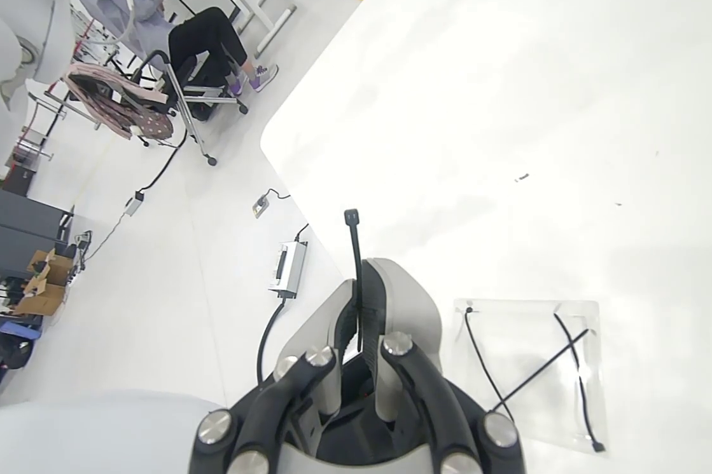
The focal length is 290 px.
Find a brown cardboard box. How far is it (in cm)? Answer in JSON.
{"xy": [44, 293], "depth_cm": 321.8}
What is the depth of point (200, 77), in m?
2.186
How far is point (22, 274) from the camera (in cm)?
321.7
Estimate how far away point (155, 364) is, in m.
1.905
